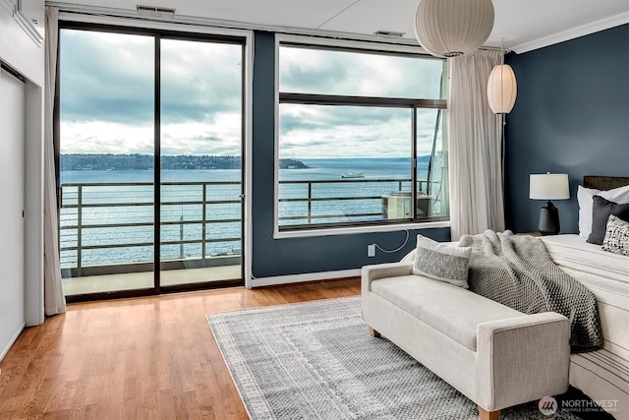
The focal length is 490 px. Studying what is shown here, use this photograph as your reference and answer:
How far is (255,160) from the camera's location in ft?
15.9

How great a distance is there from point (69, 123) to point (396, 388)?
3.52 m

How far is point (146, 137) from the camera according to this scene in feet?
14.9

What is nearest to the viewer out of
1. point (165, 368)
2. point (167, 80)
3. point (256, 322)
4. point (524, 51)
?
point (165, 368)

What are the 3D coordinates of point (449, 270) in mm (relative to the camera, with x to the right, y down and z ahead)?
(881, 391, 3164)

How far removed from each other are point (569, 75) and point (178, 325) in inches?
177

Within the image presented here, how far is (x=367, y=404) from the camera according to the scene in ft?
8.33

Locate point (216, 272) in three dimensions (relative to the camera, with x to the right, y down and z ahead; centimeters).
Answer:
(-99, 64, 490)

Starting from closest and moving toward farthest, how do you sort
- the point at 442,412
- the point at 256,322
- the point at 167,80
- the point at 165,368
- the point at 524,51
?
1. the point at 442,412
2. the point at 165,368
3. the point at 256,322
4. the point at 167,80
5. the point at 524,51

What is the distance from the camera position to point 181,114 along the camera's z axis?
4656 millimetres

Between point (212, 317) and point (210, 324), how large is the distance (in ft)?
0.51

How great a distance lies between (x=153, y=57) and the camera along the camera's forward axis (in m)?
4.51

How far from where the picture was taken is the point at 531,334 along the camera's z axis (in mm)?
2305

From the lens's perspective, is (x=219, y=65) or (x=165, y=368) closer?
(x=165, y=368)

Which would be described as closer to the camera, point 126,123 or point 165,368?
point 165,368

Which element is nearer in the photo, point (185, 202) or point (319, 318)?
point (319, 318)

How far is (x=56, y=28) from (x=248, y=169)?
6.61 ft

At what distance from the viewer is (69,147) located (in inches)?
169

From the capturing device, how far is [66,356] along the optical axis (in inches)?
125

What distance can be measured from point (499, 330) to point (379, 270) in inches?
49.1

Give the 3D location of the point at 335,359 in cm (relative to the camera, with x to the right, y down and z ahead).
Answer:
(14, 96, 311)

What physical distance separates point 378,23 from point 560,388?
3516mm

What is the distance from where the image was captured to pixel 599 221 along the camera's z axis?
3.84 metres
